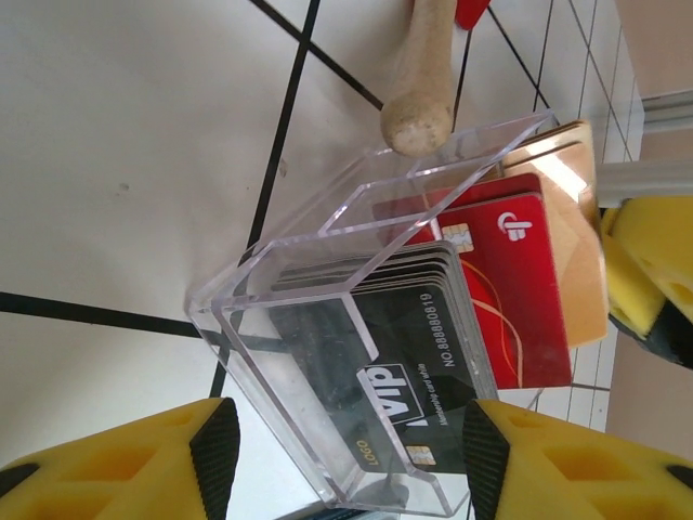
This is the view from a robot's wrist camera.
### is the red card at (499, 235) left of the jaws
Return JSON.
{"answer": false}

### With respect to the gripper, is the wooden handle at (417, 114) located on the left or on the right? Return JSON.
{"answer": "right"}

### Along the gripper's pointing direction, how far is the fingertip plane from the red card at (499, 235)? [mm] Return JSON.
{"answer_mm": 57}

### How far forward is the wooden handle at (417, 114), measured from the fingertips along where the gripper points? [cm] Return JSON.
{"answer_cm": 6.2}

